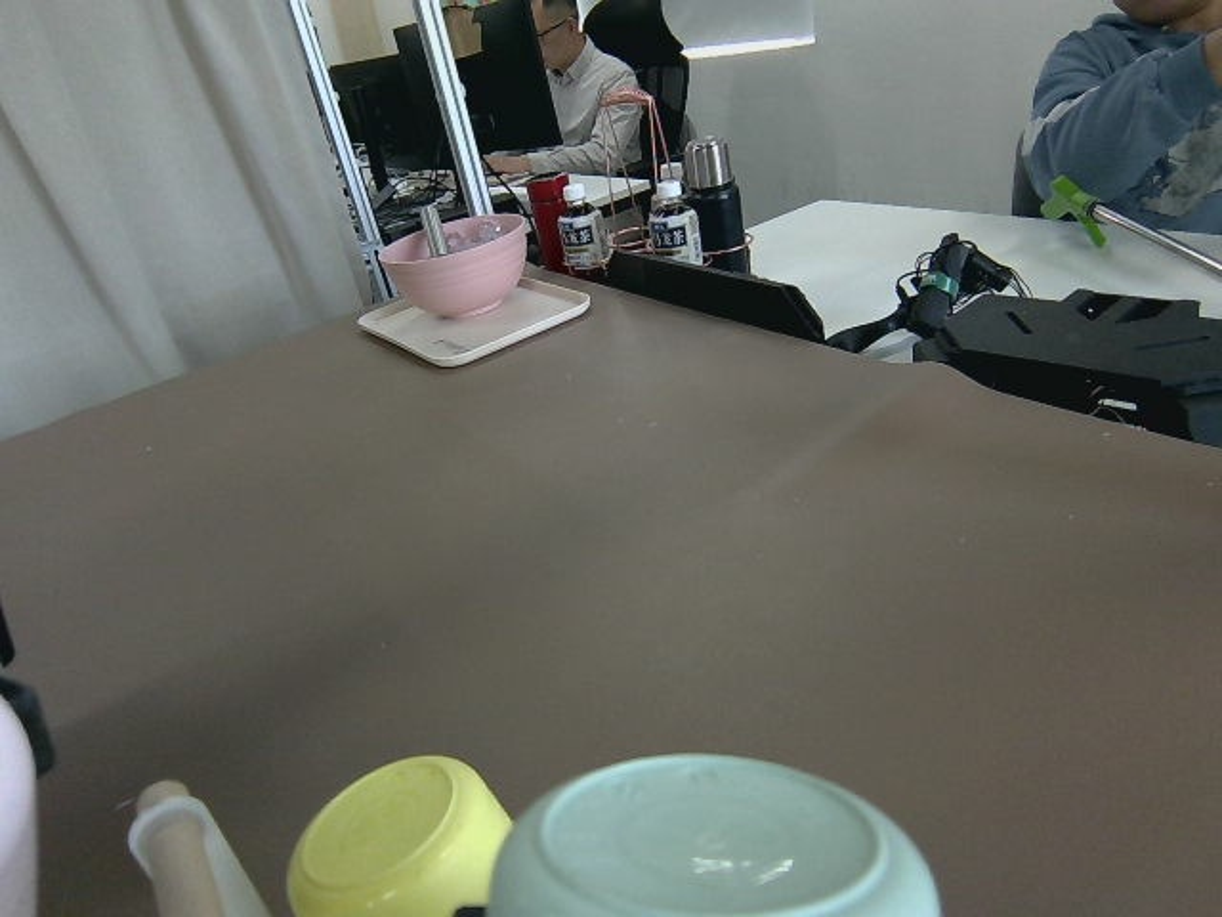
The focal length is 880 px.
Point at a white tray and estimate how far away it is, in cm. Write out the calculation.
Pixel: (537, 306)
Opposite edges: (387, 340), (587, 304)
Span in the image = √((587 - 387)² + (340 - 304)²) = 203 px
Actual span ≈ 26.2 cm
Depth = focal length · actual span / span in the image = 880 · 26.2 / 203 = 113.6 cm
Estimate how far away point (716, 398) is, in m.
0.81
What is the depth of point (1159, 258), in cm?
110.0
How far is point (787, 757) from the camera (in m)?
0.43
